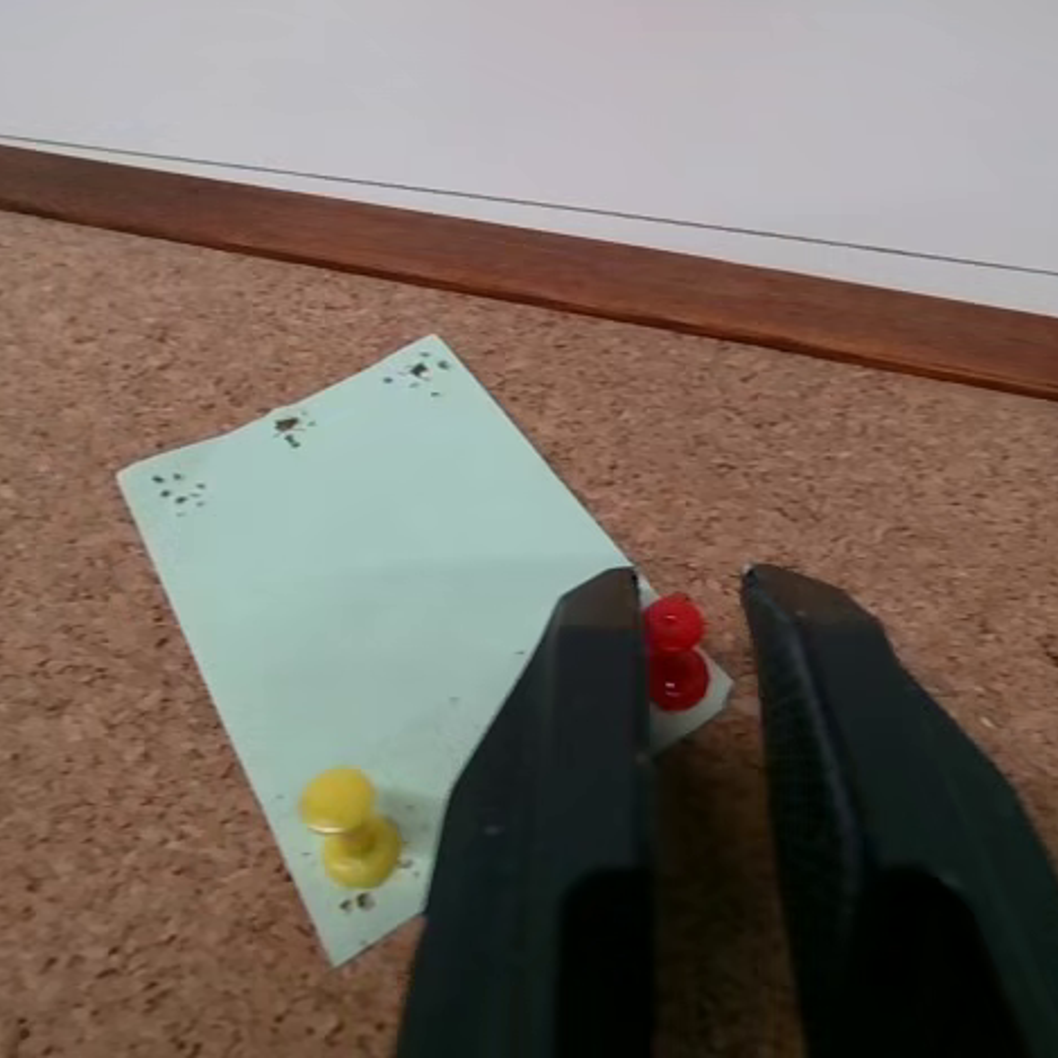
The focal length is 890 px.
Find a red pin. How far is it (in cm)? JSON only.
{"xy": [671, 641], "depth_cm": 9.3}
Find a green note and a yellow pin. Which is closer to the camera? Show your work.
Green note: at (400, 619), depth ≈ 10.8 cm
Yellow pin: at (355, 824), depth ≈ 8.2 cm
Comparison: 8.2 < 10.8
Closer: yellow pin
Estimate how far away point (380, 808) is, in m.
0.093
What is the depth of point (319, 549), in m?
0.115
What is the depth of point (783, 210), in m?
0.187
